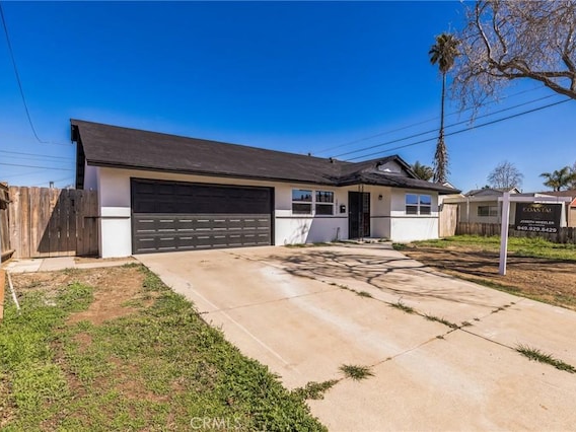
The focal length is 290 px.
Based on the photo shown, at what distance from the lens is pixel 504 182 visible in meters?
42.9

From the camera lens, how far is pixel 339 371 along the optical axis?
261cm

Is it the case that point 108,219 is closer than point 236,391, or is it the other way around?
point 236,391

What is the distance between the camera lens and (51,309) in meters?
4.01

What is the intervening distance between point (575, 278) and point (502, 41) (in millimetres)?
6980

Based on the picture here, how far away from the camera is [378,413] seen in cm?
208

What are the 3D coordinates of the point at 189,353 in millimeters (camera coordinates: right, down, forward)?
(-959, 1342, 2871)

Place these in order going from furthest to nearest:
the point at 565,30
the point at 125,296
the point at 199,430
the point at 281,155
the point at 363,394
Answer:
the point at 281,155, the point at 565,30, the point at 125,296, the point at 363,394, the point at 199,430

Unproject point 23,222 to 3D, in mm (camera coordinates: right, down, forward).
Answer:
(-7218, 181, 8224)

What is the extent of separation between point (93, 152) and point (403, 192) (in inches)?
491

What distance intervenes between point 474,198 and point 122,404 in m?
26.3

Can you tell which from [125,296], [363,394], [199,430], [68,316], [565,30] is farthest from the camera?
[565,30]

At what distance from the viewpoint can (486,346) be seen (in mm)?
3092

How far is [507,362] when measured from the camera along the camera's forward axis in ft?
9.07

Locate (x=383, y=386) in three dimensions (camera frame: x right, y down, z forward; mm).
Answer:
(799, 1417, 2378)

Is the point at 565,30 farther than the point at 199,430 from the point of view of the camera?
Yes

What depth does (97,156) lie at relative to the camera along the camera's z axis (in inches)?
315

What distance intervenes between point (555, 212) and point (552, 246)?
157cm

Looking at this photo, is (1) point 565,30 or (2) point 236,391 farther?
(1) point 565,30

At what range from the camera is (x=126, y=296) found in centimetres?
473

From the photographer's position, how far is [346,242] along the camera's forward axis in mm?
12516

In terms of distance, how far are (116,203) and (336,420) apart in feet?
28.2

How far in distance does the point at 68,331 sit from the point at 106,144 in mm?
7616
